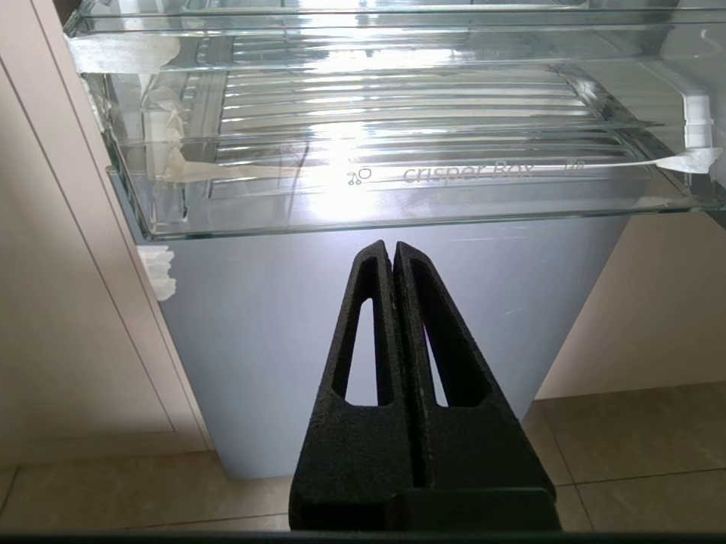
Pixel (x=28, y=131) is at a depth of 21.0 inches.
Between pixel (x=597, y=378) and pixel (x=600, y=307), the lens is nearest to pixel (x=600, y=307).
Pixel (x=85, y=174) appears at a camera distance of 22.8 inches.
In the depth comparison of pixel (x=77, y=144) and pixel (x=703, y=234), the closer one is pixel (x=77, y=144).
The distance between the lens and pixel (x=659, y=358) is 41.3 inches.
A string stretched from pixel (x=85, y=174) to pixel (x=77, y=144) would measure 1.6 inches.
